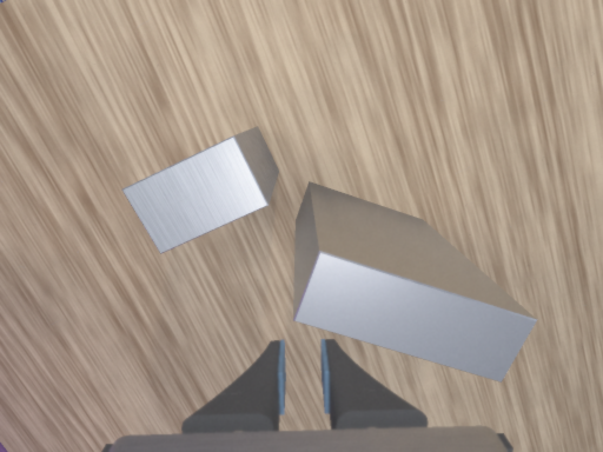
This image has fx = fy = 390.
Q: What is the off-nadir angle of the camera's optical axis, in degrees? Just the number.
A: 17
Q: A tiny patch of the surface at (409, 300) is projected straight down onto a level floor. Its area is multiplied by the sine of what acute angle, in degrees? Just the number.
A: 90
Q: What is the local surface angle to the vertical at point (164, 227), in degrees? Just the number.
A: 90
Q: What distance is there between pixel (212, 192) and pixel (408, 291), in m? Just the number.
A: 0.13
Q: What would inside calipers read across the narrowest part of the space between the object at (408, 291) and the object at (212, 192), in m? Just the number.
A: 0.03
